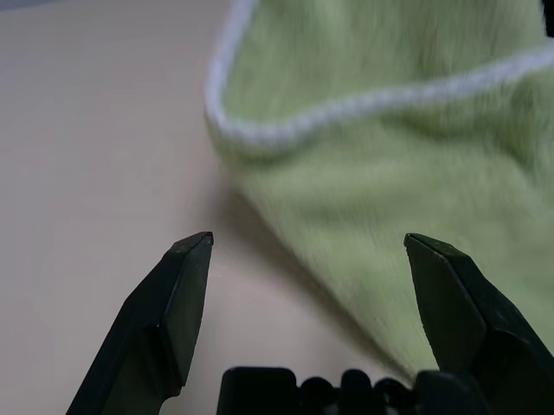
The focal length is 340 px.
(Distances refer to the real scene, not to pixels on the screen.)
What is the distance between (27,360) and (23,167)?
8.47 inches

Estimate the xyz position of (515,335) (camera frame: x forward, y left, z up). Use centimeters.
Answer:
(7.1, -5.0, -2.6)

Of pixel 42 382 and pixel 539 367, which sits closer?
pixel 539 367

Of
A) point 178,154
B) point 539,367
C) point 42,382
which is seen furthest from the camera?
point 178,154

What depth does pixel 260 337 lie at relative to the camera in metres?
0.195

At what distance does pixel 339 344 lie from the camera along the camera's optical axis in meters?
0.189

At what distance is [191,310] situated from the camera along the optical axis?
0.093 metres

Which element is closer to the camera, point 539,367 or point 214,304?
point 539,367

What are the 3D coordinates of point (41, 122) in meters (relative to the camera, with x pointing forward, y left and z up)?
(0.394, 0.274, 0.103)

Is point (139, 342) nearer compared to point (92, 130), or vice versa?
point (139, 342)

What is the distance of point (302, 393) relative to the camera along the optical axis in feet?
0.201

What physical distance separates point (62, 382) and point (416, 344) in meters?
0.189

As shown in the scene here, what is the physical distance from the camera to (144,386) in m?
0.071

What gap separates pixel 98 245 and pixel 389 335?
0.682 ft

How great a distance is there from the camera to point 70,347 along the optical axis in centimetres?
19.3

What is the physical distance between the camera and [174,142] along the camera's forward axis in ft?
1.168

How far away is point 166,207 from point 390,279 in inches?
7.18

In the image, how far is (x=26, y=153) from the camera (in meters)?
0.345

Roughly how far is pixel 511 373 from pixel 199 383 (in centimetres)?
14.9

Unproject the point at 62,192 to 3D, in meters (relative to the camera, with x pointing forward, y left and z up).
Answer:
(0.297, 0.188, 0.016)

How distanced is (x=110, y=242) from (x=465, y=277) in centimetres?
23.8

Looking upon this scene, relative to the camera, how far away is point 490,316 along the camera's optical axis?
3.01 inches

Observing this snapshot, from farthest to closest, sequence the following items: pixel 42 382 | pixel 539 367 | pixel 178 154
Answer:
pixel 178 154
pixel 42 382
pixel 539 367
